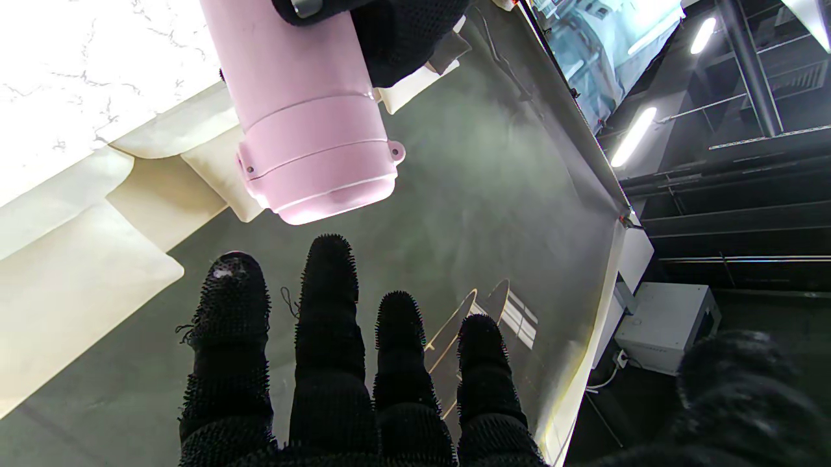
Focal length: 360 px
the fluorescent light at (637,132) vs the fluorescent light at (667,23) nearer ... The fluorescent light at (667,23)
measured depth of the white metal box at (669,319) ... 2.168 metres
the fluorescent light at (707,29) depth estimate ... 3.501 metres
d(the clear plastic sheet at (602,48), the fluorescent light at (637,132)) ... 1.791 metres
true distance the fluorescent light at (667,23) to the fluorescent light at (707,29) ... 1.733 metres
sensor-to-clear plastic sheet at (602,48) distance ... 2.112 metres
